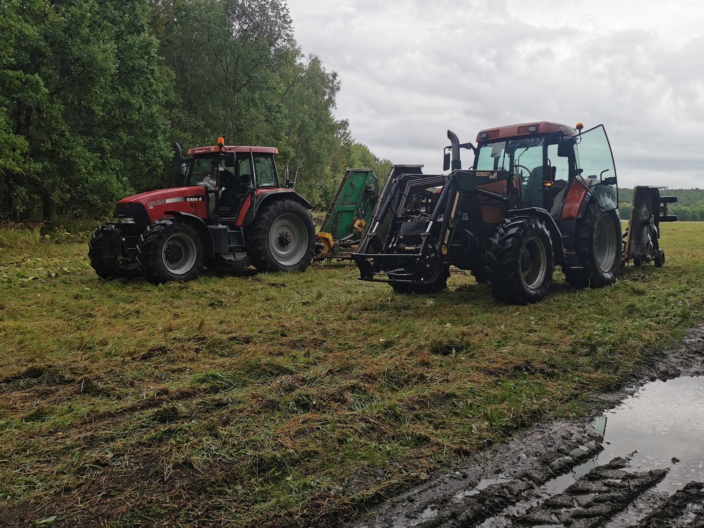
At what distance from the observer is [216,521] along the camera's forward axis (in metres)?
2.38

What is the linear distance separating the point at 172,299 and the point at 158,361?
328 centimetres

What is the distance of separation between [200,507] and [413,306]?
492 cm

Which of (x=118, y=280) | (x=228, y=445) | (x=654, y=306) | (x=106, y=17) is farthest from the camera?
(x=106, y=17)

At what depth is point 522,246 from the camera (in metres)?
6.95

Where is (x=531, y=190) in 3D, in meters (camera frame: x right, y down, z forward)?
(2.80, -1.15, 8.41)

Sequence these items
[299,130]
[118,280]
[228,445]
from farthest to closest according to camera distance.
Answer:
[299,130], [118,280], [228,445]

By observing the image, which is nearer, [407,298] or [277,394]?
[277,394]

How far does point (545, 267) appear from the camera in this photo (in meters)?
7.56

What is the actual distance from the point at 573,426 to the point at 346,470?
159cm

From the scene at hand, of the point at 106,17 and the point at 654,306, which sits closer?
the point at 654,306

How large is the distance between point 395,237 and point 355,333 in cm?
210

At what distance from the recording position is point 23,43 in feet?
49.1

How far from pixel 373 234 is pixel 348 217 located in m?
5.20

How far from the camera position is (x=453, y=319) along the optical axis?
20.5 feet

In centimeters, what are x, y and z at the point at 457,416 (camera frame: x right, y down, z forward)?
(69, 100, 353)

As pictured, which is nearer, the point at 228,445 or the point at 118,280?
the point at 228,445

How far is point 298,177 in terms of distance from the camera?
34.9 metres

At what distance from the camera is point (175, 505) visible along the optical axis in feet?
8.10

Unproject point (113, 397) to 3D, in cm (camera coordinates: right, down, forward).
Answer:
(-170, 95, 382)

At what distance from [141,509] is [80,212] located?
18053 mm

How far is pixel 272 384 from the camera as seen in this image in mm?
4011

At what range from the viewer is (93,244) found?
30.1 feet
